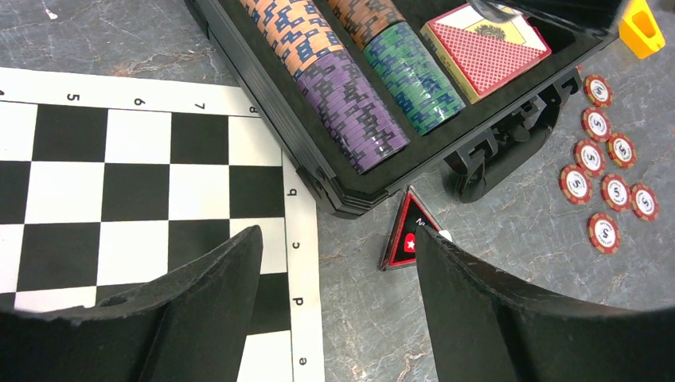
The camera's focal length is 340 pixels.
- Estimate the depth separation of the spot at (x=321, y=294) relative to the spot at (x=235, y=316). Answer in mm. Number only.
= 126
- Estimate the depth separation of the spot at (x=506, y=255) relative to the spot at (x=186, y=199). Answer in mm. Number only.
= 68
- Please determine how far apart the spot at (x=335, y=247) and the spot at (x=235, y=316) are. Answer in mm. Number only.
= 140
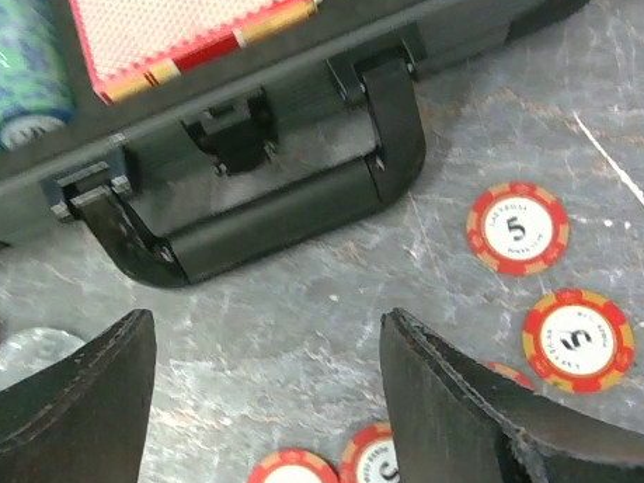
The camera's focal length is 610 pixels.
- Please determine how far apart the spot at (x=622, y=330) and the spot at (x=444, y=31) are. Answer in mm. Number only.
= 133
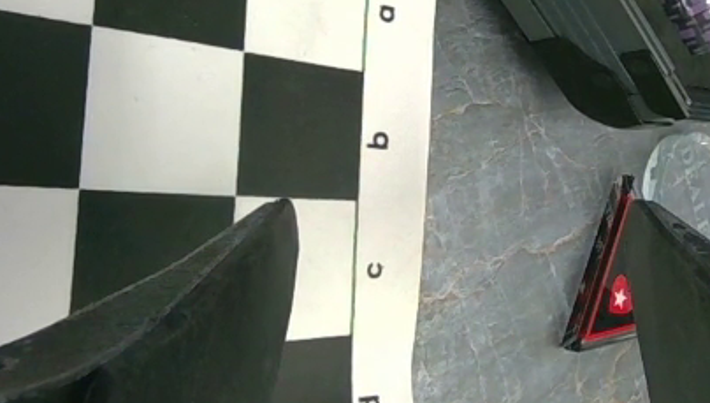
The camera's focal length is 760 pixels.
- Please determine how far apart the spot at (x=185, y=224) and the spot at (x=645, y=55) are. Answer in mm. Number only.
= 133
